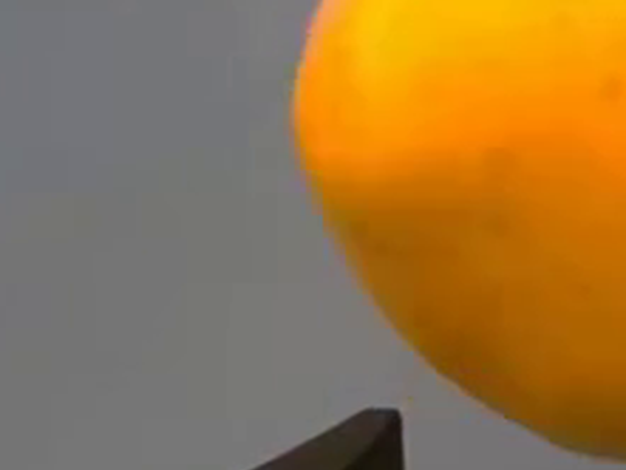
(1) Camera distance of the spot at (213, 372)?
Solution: roughly 317 millimetres
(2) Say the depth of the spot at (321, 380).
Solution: roughly 312 millimetres
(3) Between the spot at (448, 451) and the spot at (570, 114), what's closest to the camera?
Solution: the spot at (570, 114)
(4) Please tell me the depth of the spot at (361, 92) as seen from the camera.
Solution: roughly 77 millimetres
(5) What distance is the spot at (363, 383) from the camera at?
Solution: roughly 310 millimetres
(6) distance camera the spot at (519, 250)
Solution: roughly 75 millimetres
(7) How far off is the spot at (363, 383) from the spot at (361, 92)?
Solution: roughly 241 millimetres
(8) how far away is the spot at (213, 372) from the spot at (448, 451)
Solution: roughly 82 millimetres
